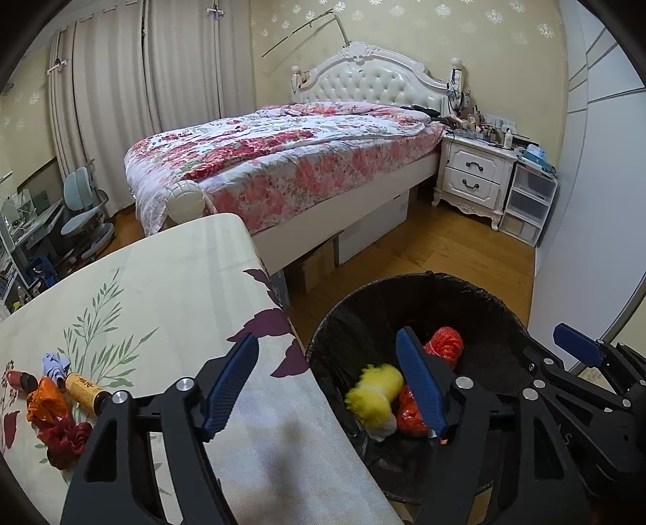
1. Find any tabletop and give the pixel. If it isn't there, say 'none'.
(162,291)
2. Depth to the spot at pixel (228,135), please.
From the viewpoint of this photo, the spot at pixel (228,135) is 92.9 centimeters away.
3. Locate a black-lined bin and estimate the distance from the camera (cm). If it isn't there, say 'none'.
(444,303), 31.2 centimeters
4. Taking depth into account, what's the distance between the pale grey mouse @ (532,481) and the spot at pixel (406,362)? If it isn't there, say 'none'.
none
